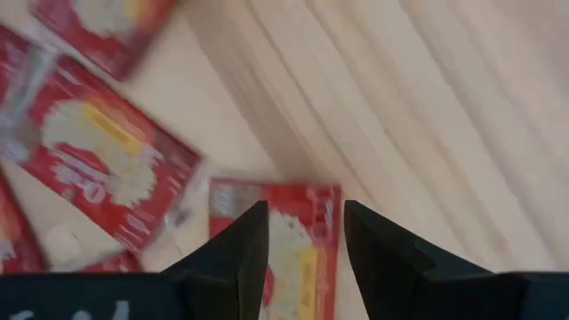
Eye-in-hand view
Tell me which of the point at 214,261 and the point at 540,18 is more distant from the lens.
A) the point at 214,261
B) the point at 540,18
B) the point at 540,18
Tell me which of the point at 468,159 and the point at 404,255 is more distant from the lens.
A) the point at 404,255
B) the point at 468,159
B) the point at 468,159
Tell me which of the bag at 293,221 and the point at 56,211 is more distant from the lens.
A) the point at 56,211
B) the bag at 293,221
A) the point at 56,211
